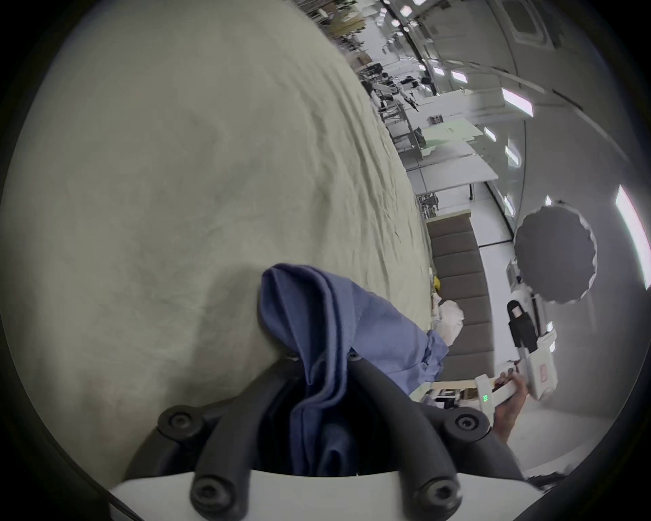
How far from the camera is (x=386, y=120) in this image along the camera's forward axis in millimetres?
3374

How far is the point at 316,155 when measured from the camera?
0.518 ft

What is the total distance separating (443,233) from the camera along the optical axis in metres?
1.204

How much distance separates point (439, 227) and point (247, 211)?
1469 mm

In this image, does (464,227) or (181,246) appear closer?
(181,246)

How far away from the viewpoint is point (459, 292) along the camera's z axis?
3.182 ft

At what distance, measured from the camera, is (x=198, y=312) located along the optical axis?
0.213ft

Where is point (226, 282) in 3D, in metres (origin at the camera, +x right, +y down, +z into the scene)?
(-0.044, 0.009, 0.078)

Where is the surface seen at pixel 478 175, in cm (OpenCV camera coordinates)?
(232.8, -130.4, 213.6)

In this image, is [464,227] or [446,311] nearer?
[446,311]

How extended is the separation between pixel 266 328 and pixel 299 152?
0.421ft

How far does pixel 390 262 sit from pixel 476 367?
98.4 centimetres

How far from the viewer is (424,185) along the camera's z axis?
107.18 inches

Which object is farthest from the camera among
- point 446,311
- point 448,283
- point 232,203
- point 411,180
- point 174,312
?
point 411,180

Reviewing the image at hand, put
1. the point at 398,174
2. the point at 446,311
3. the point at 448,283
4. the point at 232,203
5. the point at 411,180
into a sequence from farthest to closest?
the point at 411,180 → the point at 448,283 → the point at 446,311 → the point at 398,174 → the point at 232,203

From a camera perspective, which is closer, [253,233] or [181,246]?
[181,246]

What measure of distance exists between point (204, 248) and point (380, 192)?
0.311m

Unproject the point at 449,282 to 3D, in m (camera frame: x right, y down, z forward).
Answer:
(0.766, 0.136, 1.036)

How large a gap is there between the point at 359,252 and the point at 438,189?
3.032 meters

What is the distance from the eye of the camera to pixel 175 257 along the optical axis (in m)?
0.059

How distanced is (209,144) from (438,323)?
98.6cm

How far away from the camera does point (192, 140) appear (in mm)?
65

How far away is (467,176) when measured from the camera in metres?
2.261
